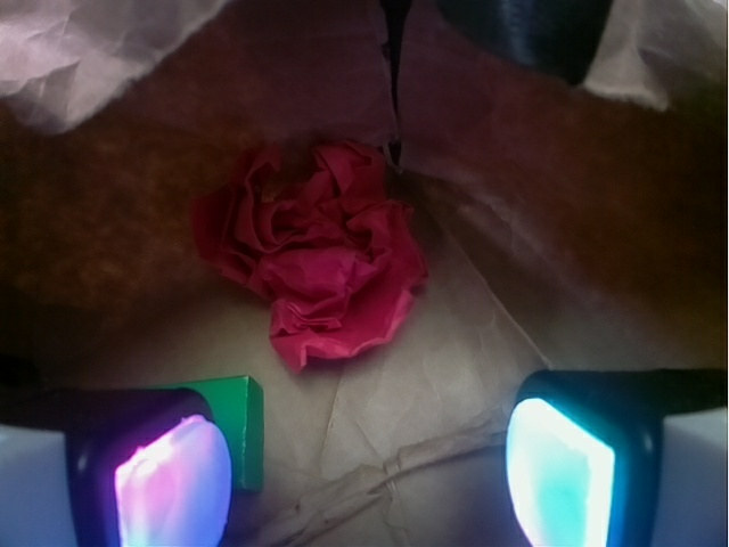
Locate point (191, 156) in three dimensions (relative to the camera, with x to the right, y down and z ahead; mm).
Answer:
(-43, -34, 104)

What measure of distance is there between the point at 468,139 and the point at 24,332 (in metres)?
0.15

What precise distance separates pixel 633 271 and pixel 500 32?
0.09m

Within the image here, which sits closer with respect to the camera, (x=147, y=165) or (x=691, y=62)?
(x=691, y=62)

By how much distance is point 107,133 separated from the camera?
0.09 meters

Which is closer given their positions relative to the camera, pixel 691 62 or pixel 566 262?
pixel 691 62

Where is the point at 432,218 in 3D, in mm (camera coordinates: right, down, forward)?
(28, -20, 123)

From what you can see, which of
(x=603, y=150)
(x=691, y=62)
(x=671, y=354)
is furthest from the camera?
(x=671, y=354)

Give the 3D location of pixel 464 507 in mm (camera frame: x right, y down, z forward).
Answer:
(31, 59, 94)

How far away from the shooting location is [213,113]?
0.305 feet

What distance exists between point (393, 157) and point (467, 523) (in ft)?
0.34

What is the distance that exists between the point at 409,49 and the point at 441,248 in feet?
0.20

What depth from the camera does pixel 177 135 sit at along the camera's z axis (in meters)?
0.10

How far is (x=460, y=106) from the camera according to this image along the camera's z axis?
0.278 ft

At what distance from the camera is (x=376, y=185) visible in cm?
11.2

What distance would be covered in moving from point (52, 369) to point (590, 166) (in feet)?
0.55

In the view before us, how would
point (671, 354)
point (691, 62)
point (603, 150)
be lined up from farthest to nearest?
point (671, 354) > point (603, 150) > point (691, 62)

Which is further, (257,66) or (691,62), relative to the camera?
(257,66)

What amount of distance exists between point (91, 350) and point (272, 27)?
116 mm

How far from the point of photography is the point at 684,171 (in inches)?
2.62

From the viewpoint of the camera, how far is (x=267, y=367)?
11.5 cm

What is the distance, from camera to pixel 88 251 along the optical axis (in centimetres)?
11.1

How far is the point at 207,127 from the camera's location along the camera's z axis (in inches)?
3.81
